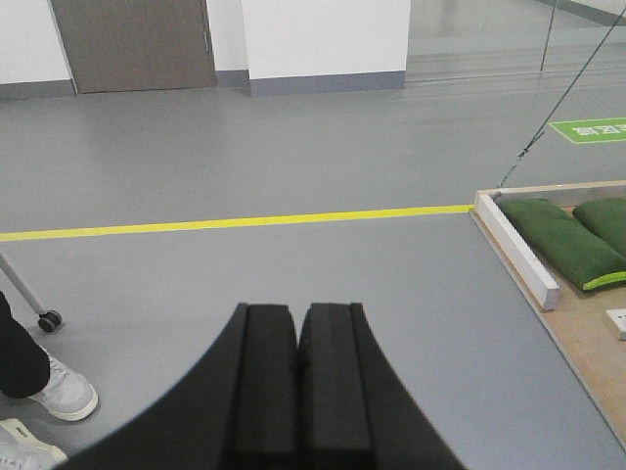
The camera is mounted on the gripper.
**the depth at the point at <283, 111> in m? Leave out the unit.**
2.72

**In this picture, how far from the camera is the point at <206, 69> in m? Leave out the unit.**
3.08

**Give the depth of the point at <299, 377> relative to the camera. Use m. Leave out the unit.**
0.10

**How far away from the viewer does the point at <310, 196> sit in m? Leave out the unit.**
1.91

